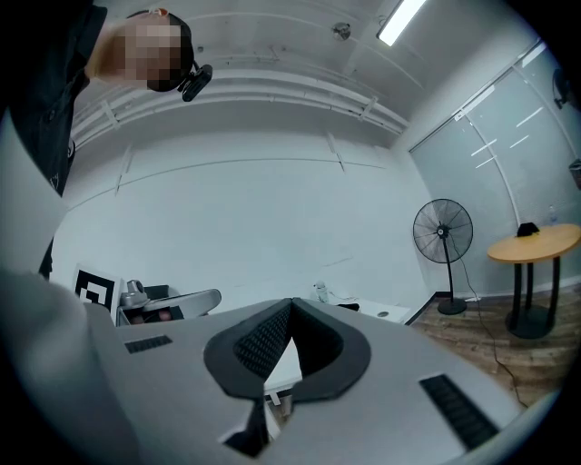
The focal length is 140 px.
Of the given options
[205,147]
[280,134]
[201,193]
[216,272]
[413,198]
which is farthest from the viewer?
[413,198]

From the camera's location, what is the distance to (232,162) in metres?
1.169

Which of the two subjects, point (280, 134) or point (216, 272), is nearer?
point (216, 272)

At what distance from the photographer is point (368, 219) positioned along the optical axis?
137.3 cm

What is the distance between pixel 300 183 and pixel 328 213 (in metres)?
0.393

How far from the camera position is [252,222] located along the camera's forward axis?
42.14 inches

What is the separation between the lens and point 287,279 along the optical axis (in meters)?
1.020

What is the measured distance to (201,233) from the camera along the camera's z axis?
94.7 centimetres

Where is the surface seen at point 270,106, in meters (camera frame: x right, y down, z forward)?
(-0.310, -1.777, 1.550)

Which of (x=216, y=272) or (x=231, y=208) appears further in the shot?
(x=231, y=208)

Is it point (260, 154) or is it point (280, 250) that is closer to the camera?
point (280, 250)

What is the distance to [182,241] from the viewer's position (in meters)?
0.896

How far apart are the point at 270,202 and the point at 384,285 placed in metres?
1.410

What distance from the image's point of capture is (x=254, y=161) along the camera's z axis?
4.020ft

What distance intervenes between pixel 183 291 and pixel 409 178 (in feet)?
10.254

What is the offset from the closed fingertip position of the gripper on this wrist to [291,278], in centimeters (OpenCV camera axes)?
(0.7, 31.5, 92.3)

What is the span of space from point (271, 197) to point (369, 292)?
1276 millimetres

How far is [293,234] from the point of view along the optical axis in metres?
1.126

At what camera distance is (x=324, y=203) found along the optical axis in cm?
128.0

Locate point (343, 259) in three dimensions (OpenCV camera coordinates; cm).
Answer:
(46.7, 25.6, 117.8)

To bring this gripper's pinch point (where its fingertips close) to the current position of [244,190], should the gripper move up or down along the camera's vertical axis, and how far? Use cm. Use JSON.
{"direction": "up", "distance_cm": 40.4}

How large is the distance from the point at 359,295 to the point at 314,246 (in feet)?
2.097

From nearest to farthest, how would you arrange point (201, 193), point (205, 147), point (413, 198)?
point (201, 193), point (205, 147), point (413, 198)

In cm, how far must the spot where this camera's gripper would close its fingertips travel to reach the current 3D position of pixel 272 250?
96.0

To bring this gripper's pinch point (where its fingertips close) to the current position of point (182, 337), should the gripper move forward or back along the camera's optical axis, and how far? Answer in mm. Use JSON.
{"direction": "back", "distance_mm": 60}

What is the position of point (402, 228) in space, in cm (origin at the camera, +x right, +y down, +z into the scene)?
(144.4, -3.3, 150.2)

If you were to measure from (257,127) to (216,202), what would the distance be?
105.8 centimetres
